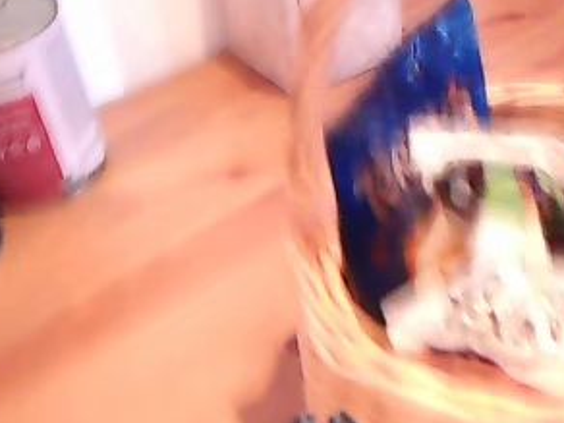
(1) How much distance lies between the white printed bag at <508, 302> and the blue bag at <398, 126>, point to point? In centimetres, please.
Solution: 8.6 cm
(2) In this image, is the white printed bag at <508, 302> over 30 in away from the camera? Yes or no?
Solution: no
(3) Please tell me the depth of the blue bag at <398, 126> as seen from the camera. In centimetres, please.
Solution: 34.6 cm
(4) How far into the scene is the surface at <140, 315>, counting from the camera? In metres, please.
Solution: 0.489 m
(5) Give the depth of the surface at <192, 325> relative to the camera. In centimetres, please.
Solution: 47.8 cm
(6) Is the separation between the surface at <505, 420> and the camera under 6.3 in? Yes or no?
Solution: no
